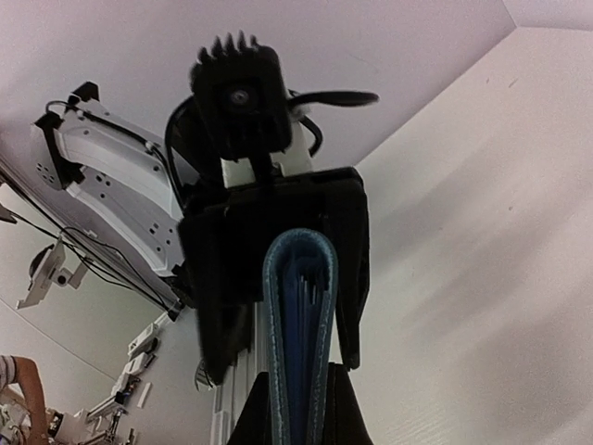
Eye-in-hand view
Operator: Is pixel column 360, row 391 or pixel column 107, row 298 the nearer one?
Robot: pixel column 360, row 391
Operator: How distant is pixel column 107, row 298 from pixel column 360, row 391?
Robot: 1276 millimeters
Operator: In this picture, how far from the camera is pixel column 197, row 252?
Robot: 141 millimeters
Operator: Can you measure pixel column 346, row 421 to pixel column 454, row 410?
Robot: 203 millimeters
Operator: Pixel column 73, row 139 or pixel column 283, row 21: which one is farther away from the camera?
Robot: pixel column 283, row 21
